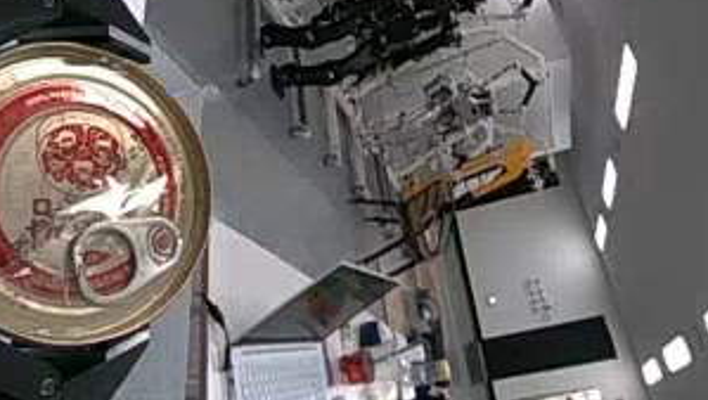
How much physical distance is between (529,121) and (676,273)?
2109mm

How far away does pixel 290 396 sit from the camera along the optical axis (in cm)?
96.2

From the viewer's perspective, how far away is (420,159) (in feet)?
16.532

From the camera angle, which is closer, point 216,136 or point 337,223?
point 216,136

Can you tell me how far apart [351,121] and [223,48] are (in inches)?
76.25

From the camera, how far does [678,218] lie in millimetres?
4040

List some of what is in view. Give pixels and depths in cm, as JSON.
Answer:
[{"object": "laptop", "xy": [275, 398], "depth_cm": 91.1}]

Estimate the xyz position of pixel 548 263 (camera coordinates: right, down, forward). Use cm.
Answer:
(243.4, 80.0, 636.9)

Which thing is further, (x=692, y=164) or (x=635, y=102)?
(x=635, y=102)

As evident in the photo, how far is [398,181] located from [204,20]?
3.106m

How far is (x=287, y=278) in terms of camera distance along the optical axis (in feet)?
3.662

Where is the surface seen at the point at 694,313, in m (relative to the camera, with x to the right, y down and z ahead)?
(2.783, 0.929, 4.088)

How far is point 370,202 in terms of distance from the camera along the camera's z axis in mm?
4257

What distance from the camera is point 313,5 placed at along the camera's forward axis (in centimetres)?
392.0

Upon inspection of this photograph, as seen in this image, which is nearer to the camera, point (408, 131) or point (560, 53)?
point (408, 131)

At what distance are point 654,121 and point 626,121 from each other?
0.530m

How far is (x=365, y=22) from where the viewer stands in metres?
3.054

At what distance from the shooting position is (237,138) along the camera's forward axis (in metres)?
2.662
